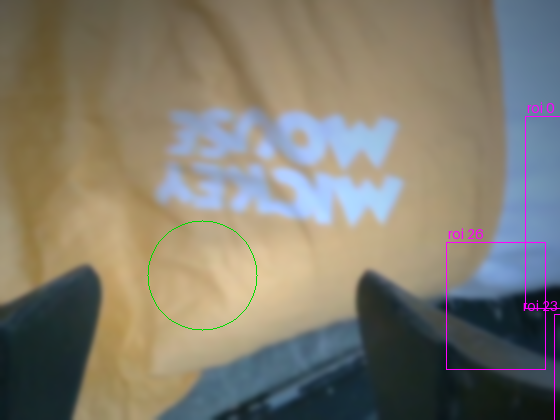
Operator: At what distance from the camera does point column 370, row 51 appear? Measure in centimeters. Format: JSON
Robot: {"estimate_cm": 22.5}
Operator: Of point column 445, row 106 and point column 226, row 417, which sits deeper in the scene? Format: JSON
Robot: {"estimate": "point column 226, row 417"}
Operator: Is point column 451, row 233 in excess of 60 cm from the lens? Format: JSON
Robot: {"estimate": false}
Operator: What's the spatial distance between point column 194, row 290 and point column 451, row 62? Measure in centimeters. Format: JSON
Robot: {"estimate_cm": 16.6}
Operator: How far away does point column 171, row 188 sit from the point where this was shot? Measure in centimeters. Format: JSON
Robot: {"estimate_cm": 24.1}
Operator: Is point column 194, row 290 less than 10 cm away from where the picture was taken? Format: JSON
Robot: {"estimate": false}
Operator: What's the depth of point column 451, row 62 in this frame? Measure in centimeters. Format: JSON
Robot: {"estimate_cm": 22.9}
